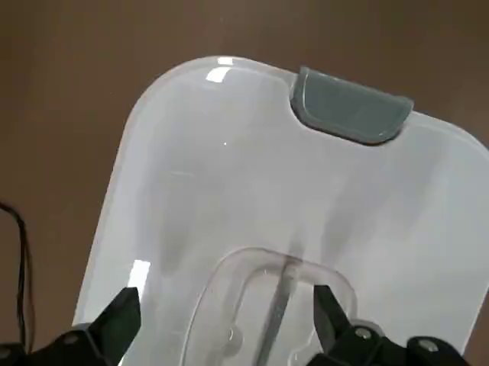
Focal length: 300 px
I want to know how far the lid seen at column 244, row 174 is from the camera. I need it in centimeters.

17.1 cm.

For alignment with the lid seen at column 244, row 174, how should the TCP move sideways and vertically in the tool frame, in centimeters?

Right 0.8 cm, up 5.8 cm.

